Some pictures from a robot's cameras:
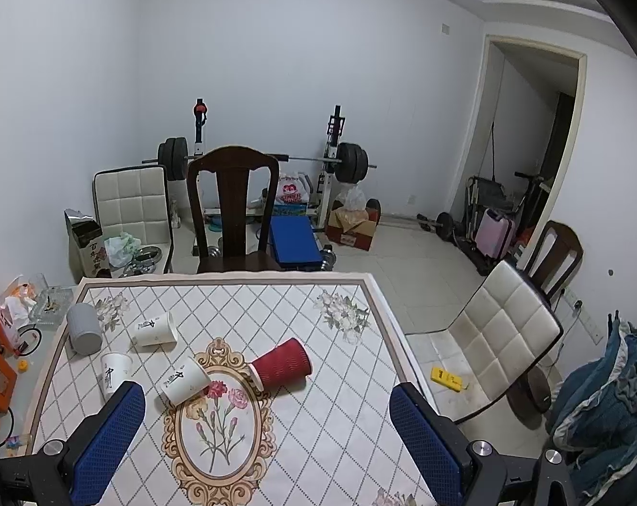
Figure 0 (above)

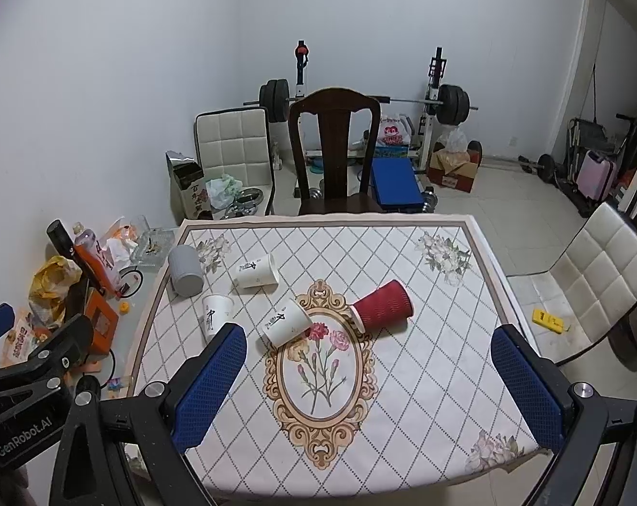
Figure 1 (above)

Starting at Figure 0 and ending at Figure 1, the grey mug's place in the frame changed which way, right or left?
right

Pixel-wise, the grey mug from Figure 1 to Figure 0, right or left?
left

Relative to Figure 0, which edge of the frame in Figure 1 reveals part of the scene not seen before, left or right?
left

